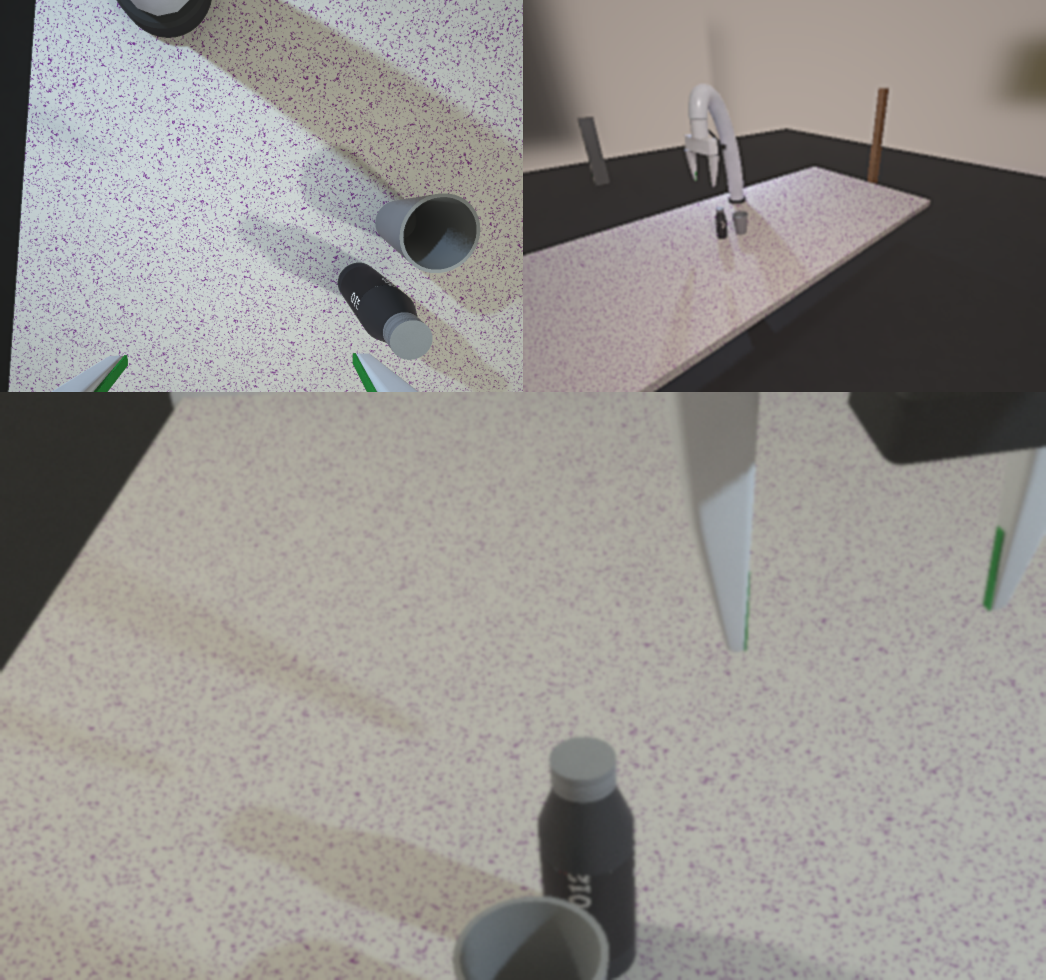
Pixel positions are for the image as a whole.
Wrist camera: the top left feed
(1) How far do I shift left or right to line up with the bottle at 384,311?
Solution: Best guess: 102 mm right.
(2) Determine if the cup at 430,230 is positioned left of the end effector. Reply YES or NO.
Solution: NO
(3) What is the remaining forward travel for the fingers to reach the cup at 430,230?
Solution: 163 mm or so.
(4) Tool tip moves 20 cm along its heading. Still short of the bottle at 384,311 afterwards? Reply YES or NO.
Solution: NO
